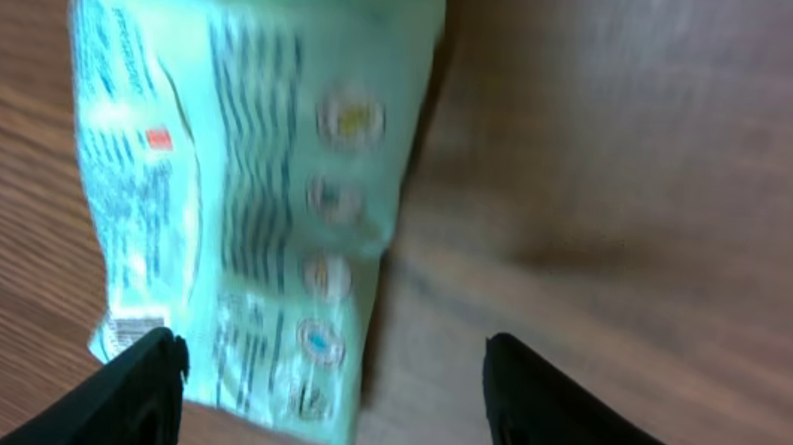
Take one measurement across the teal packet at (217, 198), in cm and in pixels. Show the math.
True size ~ 7.4 cm
Edges: (87, 198), (397, 198)
Size in pixels = 397 - 87 = 310 px
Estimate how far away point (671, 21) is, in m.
0.093
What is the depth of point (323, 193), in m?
0.101
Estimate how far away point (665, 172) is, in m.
0.100
